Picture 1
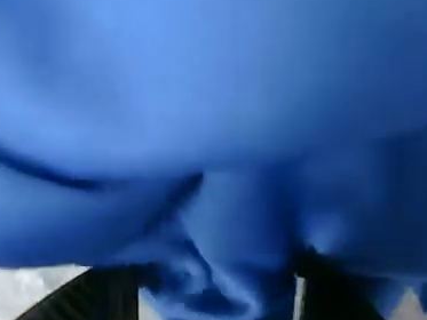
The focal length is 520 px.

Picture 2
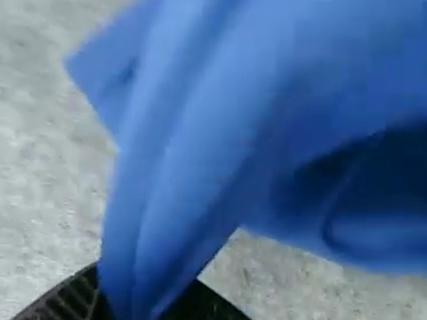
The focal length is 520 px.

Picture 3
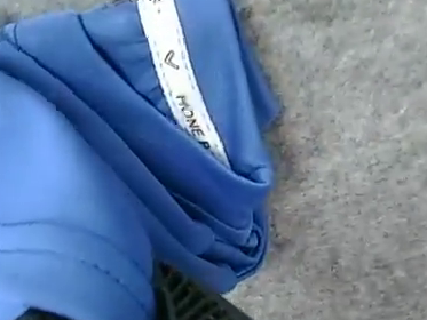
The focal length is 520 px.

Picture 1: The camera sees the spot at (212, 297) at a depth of 4.5 inches.
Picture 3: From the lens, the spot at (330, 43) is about 6.6 inches away.
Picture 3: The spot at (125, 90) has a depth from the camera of 5.7 inches.
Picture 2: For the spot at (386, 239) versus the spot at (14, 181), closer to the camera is the spot at (386, 239).
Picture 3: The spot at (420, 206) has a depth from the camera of 7.7 inches.
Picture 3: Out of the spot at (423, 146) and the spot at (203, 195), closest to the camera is the spot at (203, 195).
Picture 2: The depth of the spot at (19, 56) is 7.8 inches.
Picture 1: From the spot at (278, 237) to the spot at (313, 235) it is 0.3 inches.
